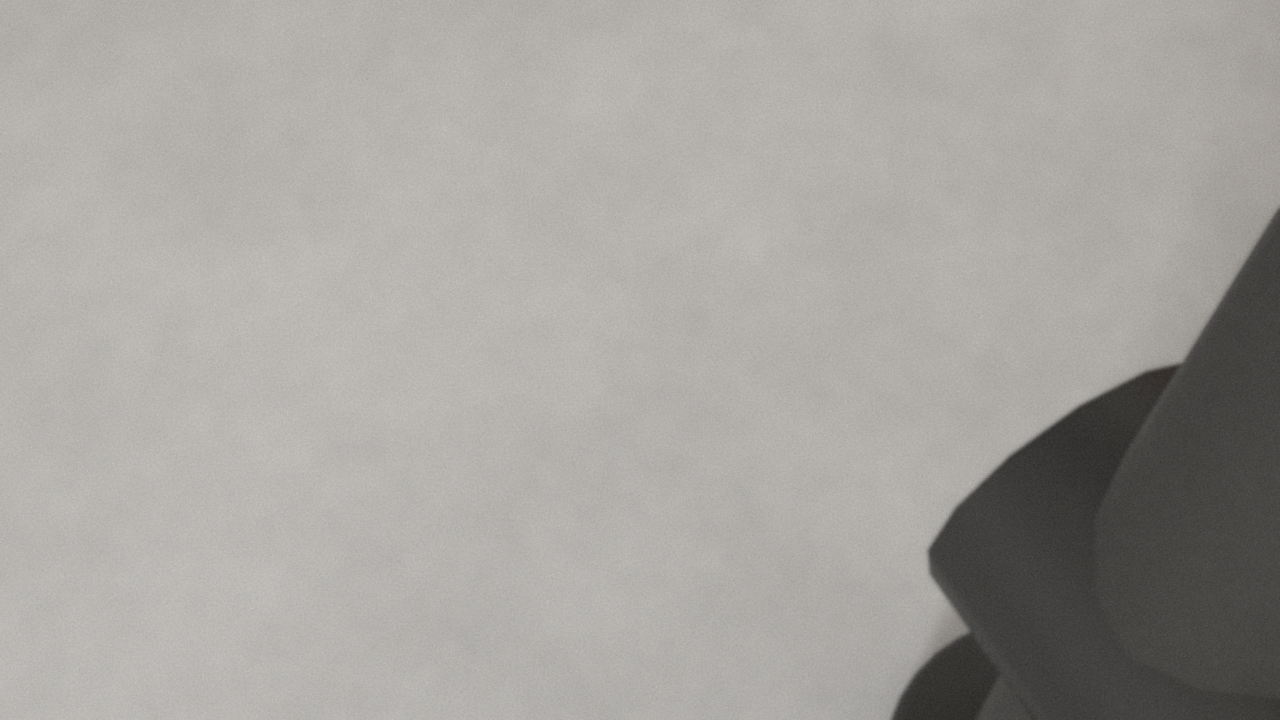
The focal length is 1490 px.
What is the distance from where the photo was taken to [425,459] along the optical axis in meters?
0.56

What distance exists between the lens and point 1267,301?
0.810 ft

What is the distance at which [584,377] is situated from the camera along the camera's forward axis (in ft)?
1.91

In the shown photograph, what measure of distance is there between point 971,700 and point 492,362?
0.23m

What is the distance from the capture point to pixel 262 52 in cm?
67.6

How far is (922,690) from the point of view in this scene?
0.47m

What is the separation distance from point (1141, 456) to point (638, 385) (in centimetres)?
29.5

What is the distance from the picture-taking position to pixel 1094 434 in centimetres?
33.4

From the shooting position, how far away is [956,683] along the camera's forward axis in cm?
47.6

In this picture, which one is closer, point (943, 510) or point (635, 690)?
point (635, 690)

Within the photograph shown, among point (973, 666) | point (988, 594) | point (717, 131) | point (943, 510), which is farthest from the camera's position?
point (717, 131)

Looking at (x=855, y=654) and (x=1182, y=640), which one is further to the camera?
(x=855, y=654)

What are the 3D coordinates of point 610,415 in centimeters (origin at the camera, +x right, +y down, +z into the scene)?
(-1.1, 2.1, 57.1)

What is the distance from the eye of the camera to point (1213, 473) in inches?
10.66

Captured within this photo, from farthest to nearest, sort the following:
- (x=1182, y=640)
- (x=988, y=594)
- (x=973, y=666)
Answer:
(x=973, y=666) → (x=988, y=594) → (x=1182, y=640)

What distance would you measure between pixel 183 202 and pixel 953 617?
1.174 feet

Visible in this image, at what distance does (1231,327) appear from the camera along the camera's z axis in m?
0.26

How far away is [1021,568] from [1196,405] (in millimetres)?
76

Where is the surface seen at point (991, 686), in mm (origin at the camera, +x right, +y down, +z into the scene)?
(112, 104, 475)

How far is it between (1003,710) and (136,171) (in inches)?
16.97

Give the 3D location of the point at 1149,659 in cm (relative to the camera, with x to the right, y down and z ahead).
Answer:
(10.8, 6.3, 31.5)

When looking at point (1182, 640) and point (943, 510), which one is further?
point (943, 510)
